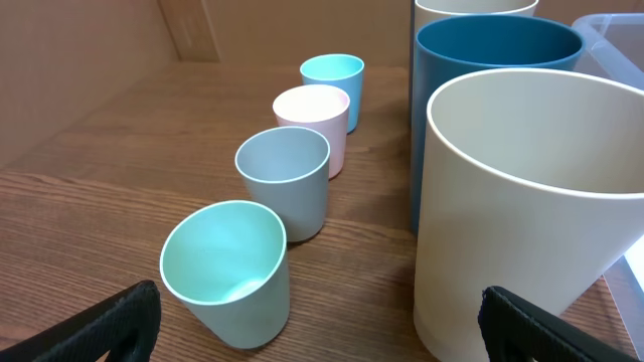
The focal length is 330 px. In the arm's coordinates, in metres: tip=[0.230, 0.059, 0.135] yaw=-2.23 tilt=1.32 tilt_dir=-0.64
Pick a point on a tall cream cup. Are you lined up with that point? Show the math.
Tall cream cup: at (523, 202)
Going straight down, the gripper lands: below the image
Error right in the image: about 0.062 m
Error up in the image: about 0.021 m
Image right, in the arm's axes = (cos(yaw), sin(yaw)) = (cos(-2.23), sin(-2.23)) = (-0.612, -0.790)
Image up, in the arm's axes = (-sin(yaw), cos(yaw)) = (0.790, -0.612)
Move = error right * image right + error up * image up = 0.062 * (-0.612, -0.790) + 0.021 * (0.790, -0.612) = (-0.021, -0.062) m
Goal = tip + move = (0.230, 0.059) + (-0.021, -0.062) = (0.209, -0.003) m
Length of the move = sqrt((-0.021)^2 + (-0.062)^2) = 0.065 m
Lined up (within 0.02 m)? 0.065 >= 0.02, so no
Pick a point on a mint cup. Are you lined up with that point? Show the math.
Mint cup: at (226, 272)
Going straight down, the gripper lands: below the image
Error right in the image: about -0.081 m
Error up in the image: about 0.093 m
Image right, in the arm's axes = (cos(yaw), sin(yaw)) = (cos(-2.23), sin(-2.23)) = (-0.612, -0.790)
Image up, in the arm's axes = (-sin(yaw), cos(yaw)) = (0.790, -0.612)
Move = error right * image right + error up * image up = -0.081 * (-0.612, -0.790) + 0.093 * (0.790, -0.612) = (0.123, 0.007) m
Goal = tip + move = (0.230, 0.059) + (0.123, 0.007) = (0.353, 0.066) m
Length of the move = sqrt(0.123^2 + 0.007^2) = 0.123 m
Lined up (within 0.02 m)? 0.123 >= 0.02, so no
